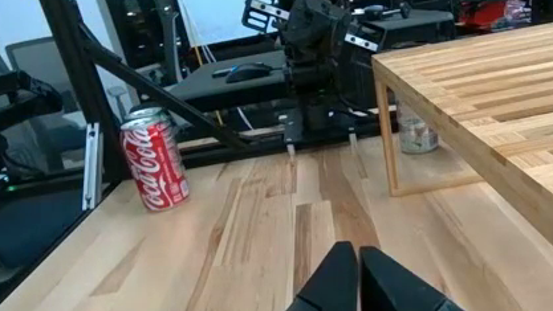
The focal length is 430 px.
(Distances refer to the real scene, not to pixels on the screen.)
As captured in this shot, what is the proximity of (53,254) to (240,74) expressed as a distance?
72.3 cm

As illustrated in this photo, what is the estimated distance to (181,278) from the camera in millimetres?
444

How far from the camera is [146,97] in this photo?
0.814m

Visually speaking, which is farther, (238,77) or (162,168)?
(238,77)

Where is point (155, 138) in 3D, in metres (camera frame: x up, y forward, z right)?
(0.022, 0.596, -0.158)

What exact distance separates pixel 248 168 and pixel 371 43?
28.0cm

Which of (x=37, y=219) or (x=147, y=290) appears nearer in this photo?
(x=147, y=290)

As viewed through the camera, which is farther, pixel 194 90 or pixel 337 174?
pixel 194 90

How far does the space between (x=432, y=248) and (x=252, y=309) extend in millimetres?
178

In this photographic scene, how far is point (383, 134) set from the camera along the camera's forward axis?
0.486 meters

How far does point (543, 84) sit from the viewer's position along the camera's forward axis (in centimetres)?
24.3

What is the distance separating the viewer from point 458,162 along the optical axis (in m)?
0.556

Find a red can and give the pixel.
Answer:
(153, 159)

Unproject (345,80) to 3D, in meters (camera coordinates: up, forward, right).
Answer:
(0.111, 0.640, 0.104)

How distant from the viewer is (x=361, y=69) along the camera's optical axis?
0.625 m

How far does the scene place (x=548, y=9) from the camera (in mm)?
2045

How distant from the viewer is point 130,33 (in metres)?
3.533

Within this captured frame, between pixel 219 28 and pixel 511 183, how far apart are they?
10.670 feet
